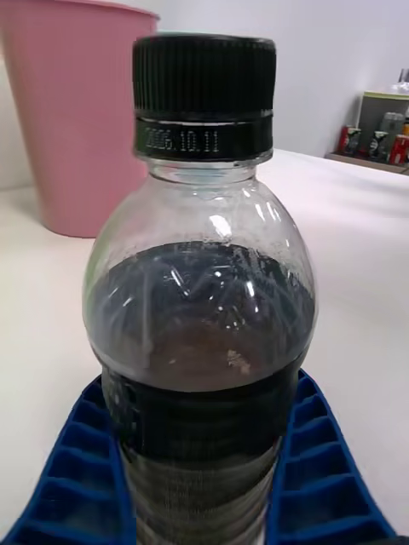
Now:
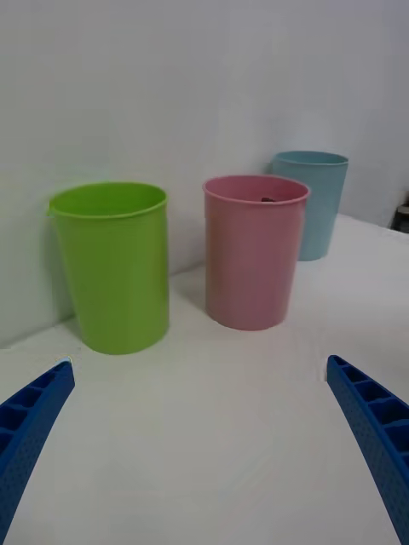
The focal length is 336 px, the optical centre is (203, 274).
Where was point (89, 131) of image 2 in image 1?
out of view
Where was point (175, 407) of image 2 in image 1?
out of view
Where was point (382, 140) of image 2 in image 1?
[303, 65]
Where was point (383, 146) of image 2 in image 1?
[305, 72]
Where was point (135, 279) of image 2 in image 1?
out of view
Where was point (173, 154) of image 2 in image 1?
out of view
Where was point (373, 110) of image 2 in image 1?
[290, 19]
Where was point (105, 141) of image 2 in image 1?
out of view
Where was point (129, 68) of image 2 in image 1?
out of view
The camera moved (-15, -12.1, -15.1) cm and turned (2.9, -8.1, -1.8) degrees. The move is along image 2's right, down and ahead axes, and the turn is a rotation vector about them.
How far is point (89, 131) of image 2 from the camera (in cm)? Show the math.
Same point in image 1: out of view, so can't triangulate
Depth ~ 49.7 cm
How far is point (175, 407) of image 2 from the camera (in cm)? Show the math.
Same point in image 1: out of view, so can't triangulate
Depth ~ 43.2 cm
